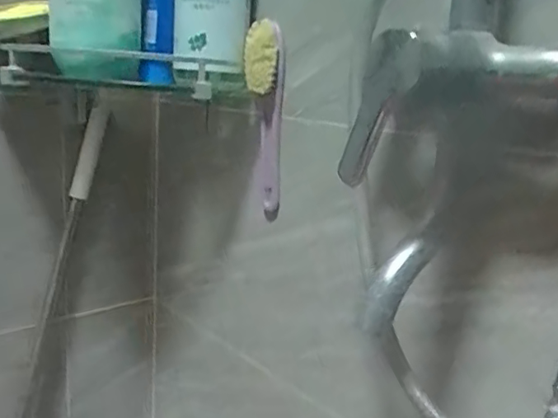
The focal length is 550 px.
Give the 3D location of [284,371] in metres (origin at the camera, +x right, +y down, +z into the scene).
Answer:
(0.007, 0.191, 0.648)

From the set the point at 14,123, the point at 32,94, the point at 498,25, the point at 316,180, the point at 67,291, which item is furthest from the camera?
the point at 67,291

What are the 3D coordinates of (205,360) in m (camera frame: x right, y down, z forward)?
(-0.102, 0.211, 0.767)

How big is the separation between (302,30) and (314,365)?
0.366 m

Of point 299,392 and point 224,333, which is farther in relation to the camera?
point 224,333

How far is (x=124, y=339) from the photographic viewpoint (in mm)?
849

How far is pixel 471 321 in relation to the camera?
0.445m

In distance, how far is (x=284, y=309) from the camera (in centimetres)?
62.2

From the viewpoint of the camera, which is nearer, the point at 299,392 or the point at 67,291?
the point at 299,392

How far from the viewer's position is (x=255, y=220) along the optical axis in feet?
2.219

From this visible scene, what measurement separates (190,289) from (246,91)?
0.298m

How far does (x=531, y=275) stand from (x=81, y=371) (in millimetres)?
647

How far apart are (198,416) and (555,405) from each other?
1.816ft

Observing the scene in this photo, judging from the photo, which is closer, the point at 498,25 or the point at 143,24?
the point at 498,25

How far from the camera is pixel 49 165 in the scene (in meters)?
0.830

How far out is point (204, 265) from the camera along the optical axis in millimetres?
721

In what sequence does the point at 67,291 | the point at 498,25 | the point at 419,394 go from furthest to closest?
the point at 67,291 > the point at 419,394 > the point at 498,25

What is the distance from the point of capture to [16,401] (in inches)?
29.49

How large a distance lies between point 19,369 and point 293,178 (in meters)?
0.467

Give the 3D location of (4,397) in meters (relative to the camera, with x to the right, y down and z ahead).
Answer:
(-0.365, 0.251, 0.734)

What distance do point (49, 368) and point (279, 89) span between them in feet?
1.663

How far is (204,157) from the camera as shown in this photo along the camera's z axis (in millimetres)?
805

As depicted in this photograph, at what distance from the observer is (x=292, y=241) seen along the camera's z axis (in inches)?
24.15
